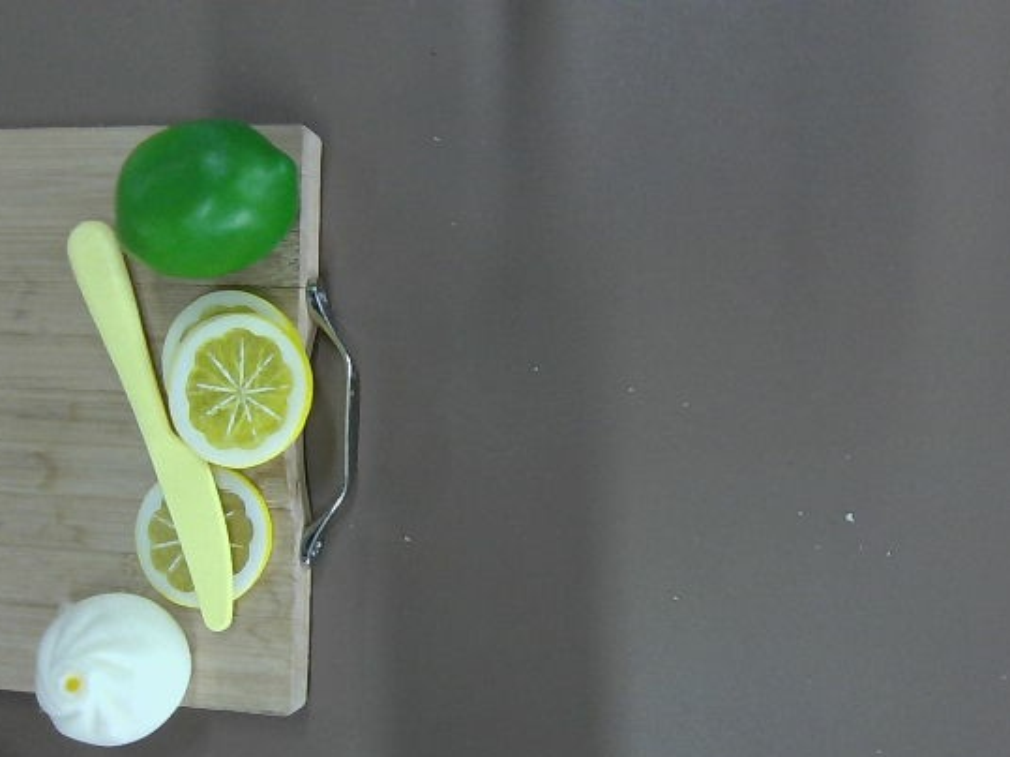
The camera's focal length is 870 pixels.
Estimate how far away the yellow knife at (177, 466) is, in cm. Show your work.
Actual size ~ 16.8 cm
Opposite edges: (85, 221), (231, 610)
Size in pixels = sqrt((231 - 85)**2 + (610 - 221)**2) = 415 px
Depth = focal length * actual size / size in pixels = 870 * 16.8 / 415 = 35.2 cm
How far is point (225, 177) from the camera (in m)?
0.304
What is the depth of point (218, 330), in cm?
33.5
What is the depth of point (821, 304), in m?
0.335
